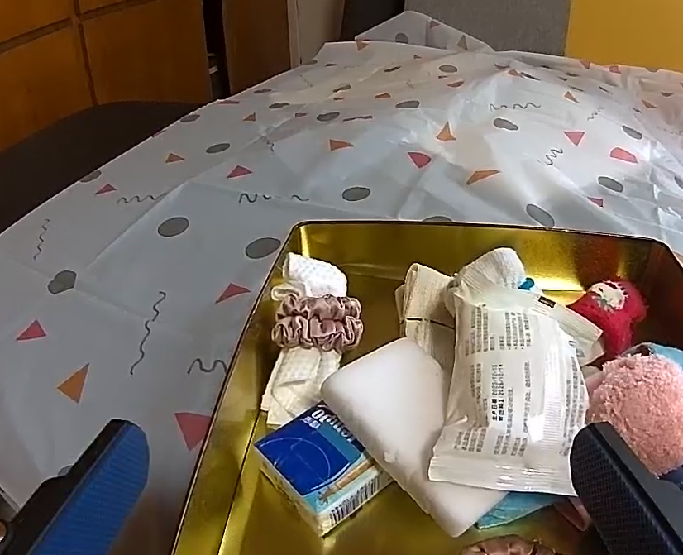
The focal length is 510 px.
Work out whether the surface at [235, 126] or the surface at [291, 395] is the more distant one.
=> I think the surface at [235, 126].
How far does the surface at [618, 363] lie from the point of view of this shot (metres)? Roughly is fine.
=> Its depth is about 0.21 m.
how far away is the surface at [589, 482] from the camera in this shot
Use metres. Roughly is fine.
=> Roughly 0.09 m.
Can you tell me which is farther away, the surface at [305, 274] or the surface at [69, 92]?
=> The surface at [69, 92] is further away.
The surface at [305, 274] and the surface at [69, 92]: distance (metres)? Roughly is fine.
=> Roughly 0.88 m.
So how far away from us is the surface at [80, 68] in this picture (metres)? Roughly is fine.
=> I'd estimate 0.90 m.
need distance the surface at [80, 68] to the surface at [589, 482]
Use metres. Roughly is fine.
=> My estimate is 1.12 m.
